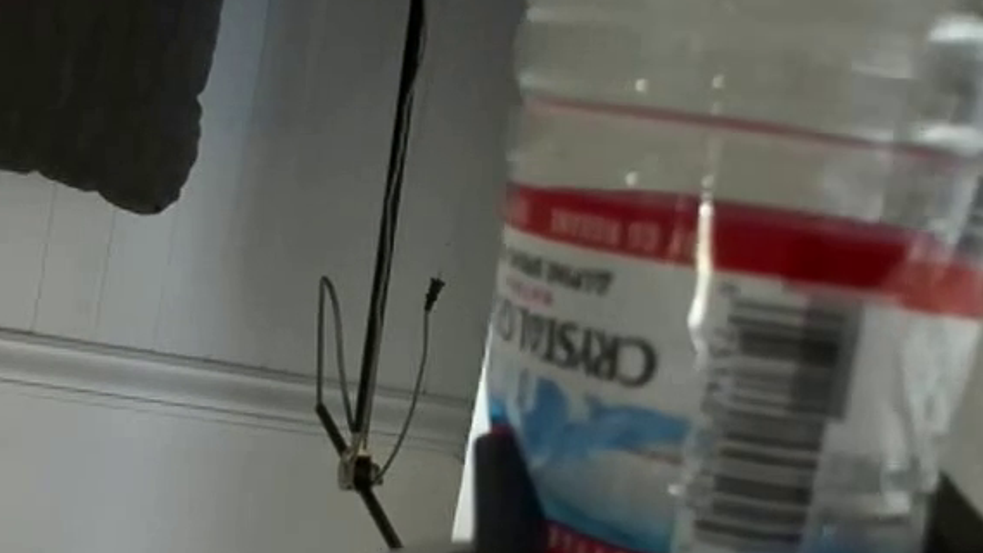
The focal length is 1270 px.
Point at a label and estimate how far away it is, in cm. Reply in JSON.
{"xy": [729, 343], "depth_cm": 12.6}
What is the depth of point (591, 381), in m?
0.131
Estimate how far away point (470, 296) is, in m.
1.828
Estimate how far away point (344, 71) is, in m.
1.731
